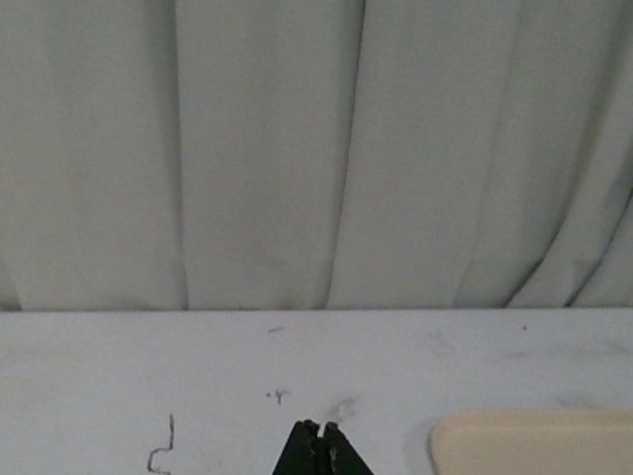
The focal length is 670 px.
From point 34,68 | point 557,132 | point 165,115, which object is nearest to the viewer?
point 34,68

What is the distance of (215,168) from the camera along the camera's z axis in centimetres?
48.1

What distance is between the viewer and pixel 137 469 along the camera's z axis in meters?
0.410

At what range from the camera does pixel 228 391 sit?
0.484m

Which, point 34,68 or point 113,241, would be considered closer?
point 34,68

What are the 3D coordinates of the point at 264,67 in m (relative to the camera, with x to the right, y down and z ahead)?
(-0.035, -0.111, 0.444)

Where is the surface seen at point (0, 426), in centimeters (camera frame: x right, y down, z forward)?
(-22.1, 13.2, 43.5)

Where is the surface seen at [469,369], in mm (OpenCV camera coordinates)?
(119, 104, 530)

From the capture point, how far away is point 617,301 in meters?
0.624

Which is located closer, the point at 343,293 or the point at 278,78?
the point at 278,78

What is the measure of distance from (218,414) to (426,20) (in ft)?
0.976

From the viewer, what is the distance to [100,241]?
0.514 metres

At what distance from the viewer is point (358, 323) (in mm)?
579

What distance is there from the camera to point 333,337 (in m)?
0.555

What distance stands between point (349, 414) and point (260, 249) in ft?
0.486

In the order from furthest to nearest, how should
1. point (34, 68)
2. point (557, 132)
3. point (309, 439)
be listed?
point (557, 132), point (34, 68), point (309, 439)

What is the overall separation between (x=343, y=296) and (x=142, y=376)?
185mm

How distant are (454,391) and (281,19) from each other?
293 millimetres

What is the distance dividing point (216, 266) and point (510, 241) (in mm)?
244

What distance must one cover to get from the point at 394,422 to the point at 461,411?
0.051m

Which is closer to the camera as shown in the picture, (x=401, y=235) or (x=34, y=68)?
(x=34, y=68)

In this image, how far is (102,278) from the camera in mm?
538

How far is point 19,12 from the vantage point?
1.340 ft
